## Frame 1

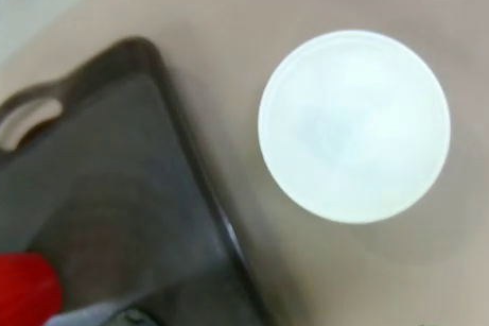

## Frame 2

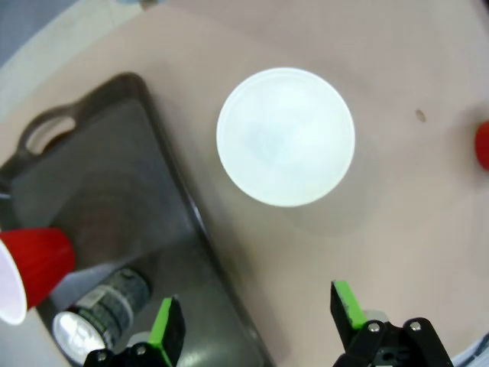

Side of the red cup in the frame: left.
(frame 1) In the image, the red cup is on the left.
